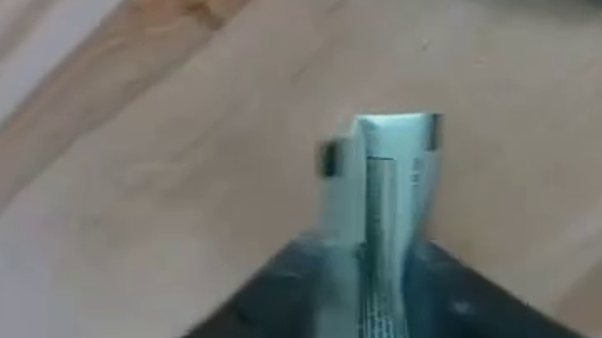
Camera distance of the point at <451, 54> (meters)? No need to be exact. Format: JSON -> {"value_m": 0.08}
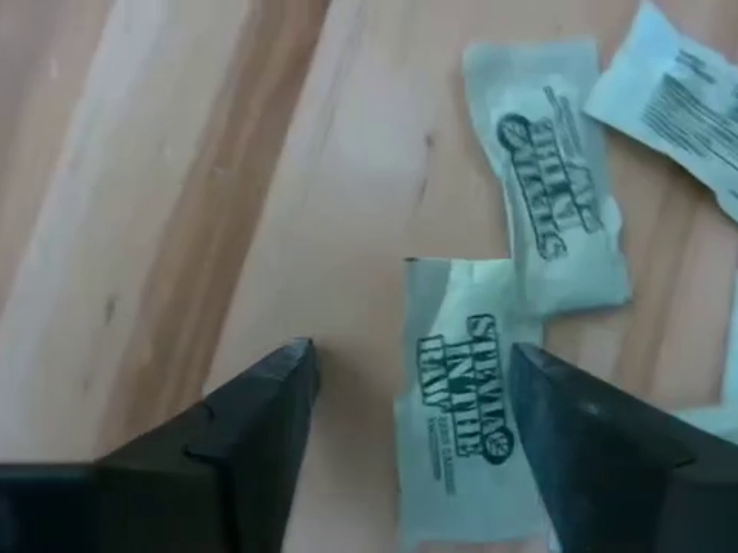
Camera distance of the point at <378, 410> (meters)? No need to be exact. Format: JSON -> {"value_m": 0.11}
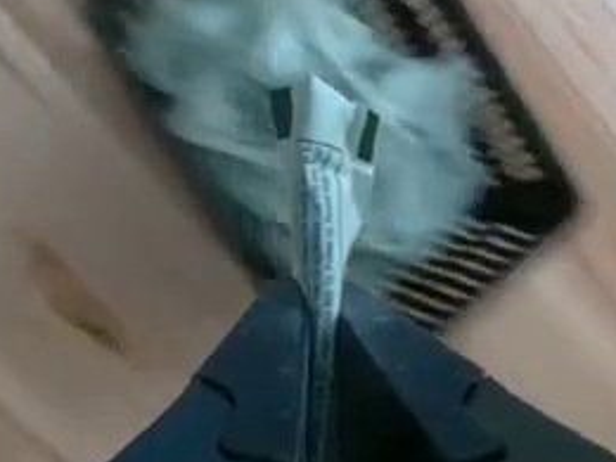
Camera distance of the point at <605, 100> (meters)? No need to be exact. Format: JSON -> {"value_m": 0.35}
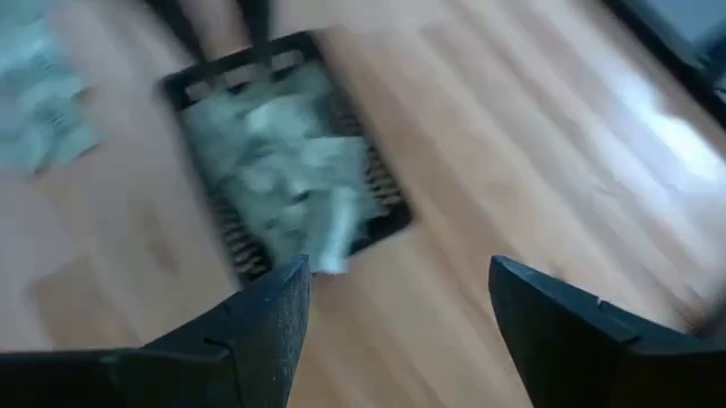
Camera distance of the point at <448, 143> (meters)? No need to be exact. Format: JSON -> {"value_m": 0.31}
